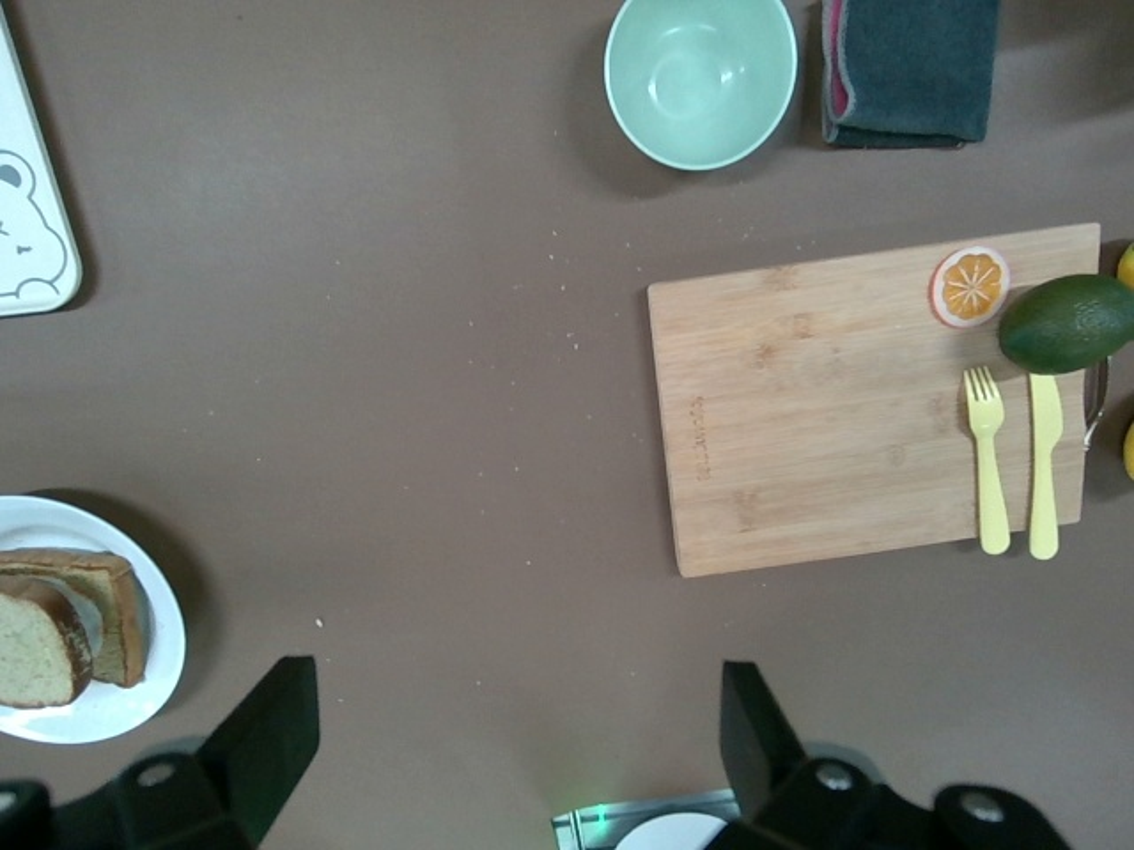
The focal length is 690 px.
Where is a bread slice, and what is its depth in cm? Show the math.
Location: (45, 650)
Opposite edges: (46, 581), (46, 705)
Size in the image = 705 - 581 = 124 px
Actual size ~ 9.7 cm
Depth = focal length * actual size / size in the image = 690 * 9.7 / 124 = 54.0 cm
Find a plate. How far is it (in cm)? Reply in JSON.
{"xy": [108, 709], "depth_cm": 57.6}
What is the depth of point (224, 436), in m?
0.544
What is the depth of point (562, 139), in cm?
48.8
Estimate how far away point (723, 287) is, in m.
0.502
